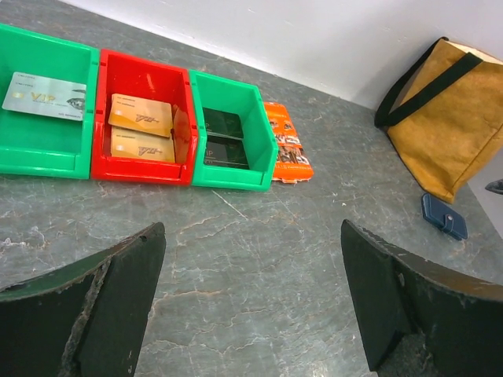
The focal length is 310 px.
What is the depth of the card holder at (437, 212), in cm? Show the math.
True size ≈ 12.0 cm
Edges: (421, 201), (467, 234)
Size in the image = √((467 − 421)² + (234 − 201)²) = 57 px
Distance = focal length × true size / size in the image = 310 × 12.0 / 57 = 65.3 cm
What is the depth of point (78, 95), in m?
0.426
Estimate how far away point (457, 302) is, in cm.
6.4
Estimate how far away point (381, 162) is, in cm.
71.4
